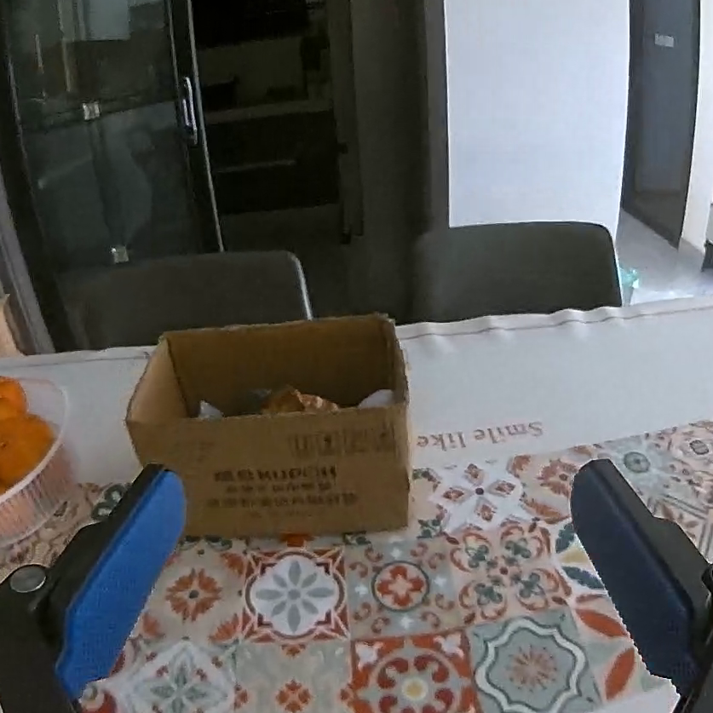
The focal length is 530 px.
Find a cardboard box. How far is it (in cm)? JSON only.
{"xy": [304, 471], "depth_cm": 41.3}
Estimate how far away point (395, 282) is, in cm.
192.7
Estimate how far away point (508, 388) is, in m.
0.64
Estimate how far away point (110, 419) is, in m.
0.62
